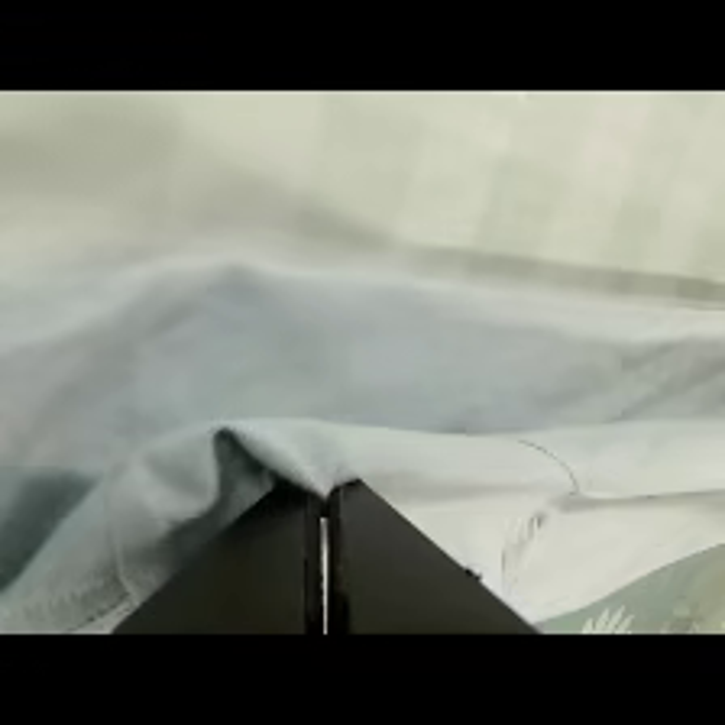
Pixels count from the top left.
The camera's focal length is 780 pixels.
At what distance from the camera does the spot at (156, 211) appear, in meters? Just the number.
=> 0.191
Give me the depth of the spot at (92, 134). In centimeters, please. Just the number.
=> 17.4
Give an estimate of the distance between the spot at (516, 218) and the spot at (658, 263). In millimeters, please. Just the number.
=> 112
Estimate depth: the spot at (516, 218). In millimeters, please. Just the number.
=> 278
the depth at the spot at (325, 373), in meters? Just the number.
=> 0.246
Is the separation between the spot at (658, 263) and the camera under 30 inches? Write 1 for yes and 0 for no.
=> 1
